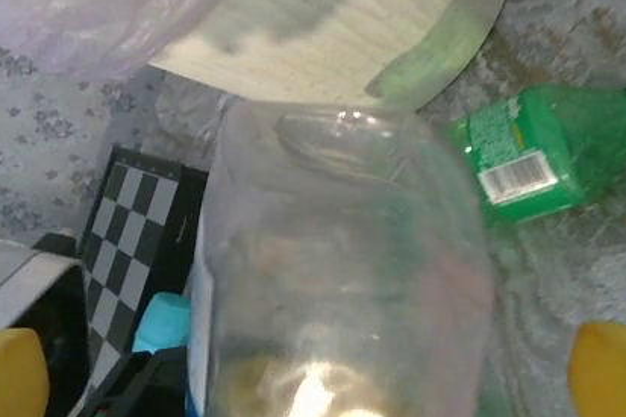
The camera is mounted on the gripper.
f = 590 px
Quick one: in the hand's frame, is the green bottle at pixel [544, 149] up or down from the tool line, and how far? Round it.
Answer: down by 5 cm
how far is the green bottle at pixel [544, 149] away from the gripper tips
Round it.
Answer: 20 cm
